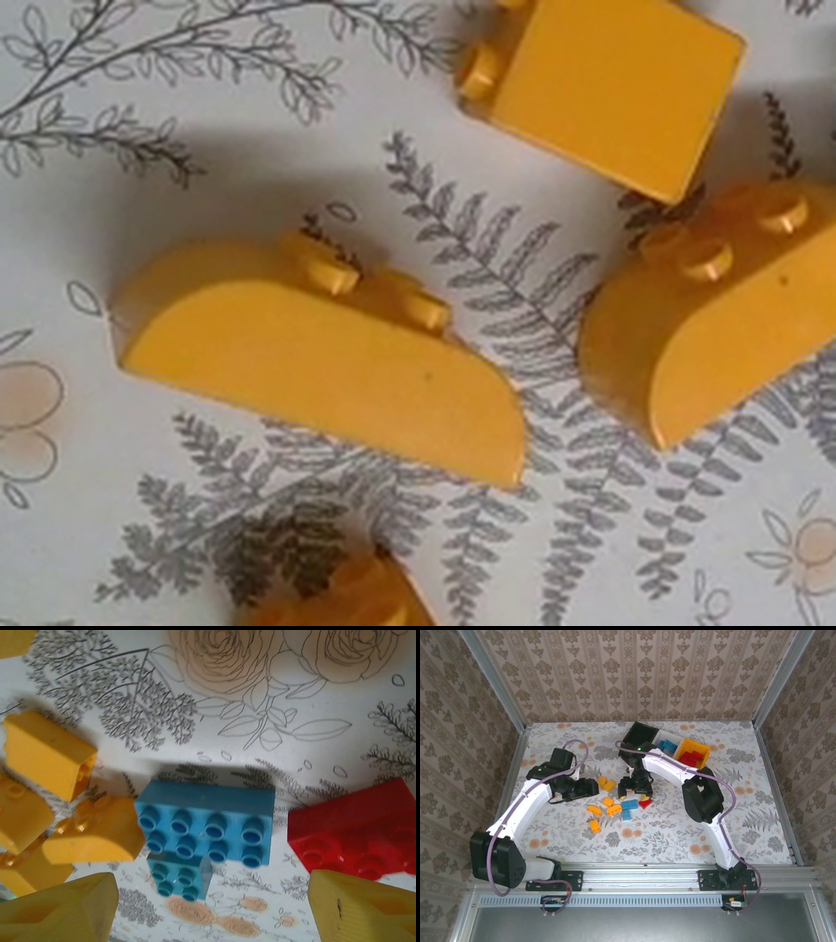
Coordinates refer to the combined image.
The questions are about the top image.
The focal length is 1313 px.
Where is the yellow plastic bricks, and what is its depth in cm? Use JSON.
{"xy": [613, 68], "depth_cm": 21.8}
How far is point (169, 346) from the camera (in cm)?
18.1
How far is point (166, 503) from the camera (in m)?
0.217
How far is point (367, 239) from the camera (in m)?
0.222
